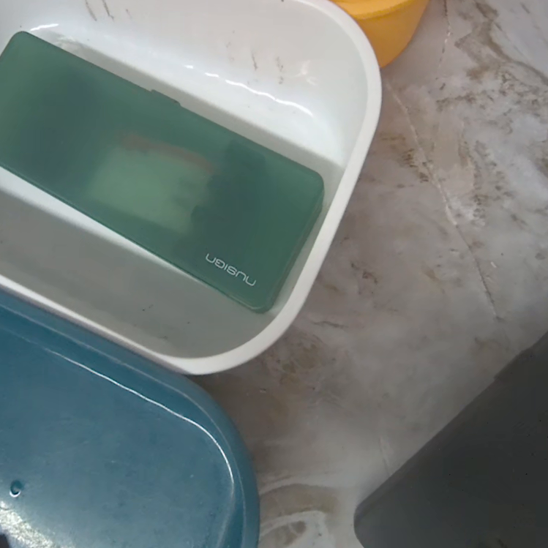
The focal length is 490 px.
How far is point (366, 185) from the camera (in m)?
0.263
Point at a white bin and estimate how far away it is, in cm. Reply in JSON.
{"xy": [222, 39], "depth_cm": 25.6}
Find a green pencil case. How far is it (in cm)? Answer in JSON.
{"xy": [218, 203], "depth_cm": 24.1}
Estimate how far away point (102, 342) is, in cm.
19.2
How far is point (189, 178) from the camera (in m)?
0.248
